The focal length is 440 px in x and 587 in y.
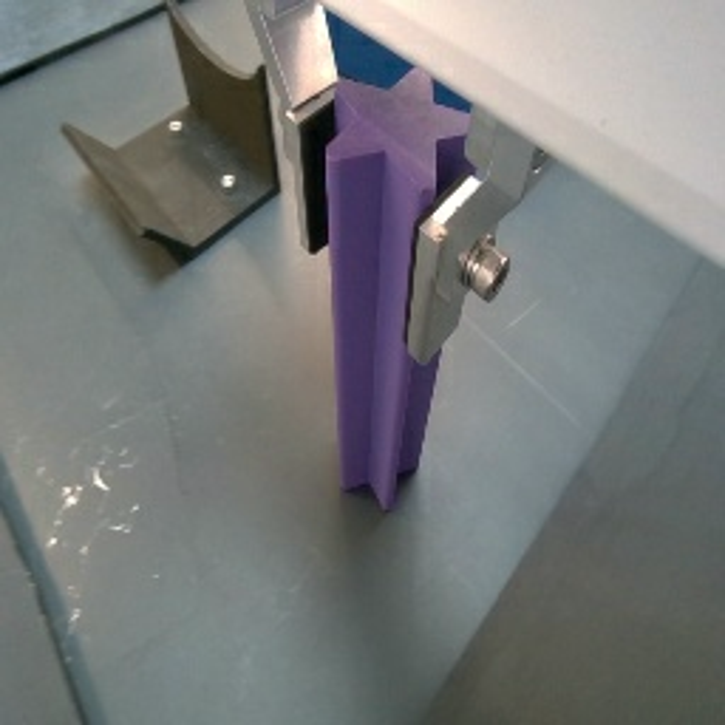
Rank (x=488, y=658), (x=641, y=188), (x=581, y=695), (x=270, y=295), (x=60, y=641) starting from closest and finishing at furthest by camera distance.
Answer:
(x=641, y=188) → (x=581, y=695) → (x=488, y=658) → (x=60, y=641) → (x=270, y=295)

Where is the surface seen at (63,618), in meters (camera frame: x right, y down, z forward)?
(-0.137, 0.091, 0.206)

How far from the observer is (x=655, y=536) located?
174mm

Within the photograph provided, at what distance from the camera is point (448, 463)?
0.788ft

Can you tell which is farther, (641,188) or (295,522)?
(295,522)

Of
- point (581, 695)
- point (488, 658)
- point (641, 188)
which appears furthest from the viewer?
point (488, 658)

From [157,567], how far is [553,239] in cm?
29.6

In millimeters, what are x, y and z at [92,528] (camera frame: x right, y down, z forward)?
(-135, 64, 225)

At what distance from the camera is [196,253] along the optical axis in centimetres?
30.9

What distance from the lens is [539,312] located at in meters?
0.286

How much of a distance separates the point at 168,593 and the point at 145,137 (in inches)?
11.02

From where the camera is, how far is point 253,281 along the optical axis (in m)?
0.300

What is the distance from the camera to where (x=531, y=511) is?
0.228 meters

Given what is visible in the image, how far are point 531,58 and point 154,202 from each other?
0.310m

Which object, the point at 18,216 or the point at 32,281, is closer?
the point at 32,281

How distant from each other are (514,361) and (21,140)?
420 millimetres

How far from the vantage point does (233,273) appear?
0.995 ft

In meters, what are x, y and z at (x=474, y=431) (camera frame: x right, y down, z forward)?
(0.067, 0.029, 0.248)

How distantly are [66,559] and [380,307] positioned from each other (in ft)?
0.615

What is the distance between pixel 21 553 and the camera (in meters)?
0.215

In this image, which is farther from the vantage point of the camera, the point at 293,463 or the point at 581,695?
the point at 293,463

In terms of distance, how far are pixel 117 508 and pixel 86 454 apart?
1.35 inches

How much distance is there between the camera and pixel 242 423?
25.2 cm
